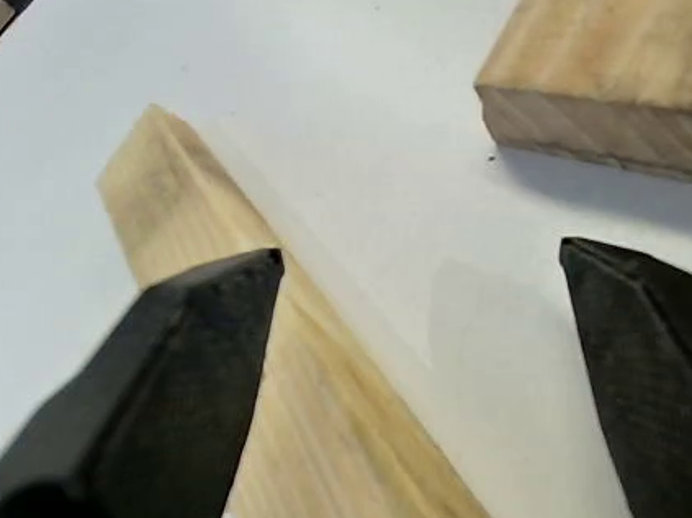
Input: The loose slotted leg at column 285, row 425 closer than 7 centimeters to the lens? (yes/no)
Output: no
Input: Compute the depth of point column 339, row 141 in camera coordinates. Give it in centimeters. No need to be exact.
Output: 18
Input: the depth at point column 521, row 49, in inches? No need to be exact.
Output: 5
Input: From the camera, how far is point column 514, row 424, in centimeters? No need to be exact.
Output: 11
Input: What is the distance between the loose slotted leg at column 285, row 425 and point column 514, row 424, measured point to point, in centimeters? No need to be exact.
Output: 5
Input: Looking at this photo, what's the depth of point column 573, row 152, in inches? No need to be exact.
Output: 5
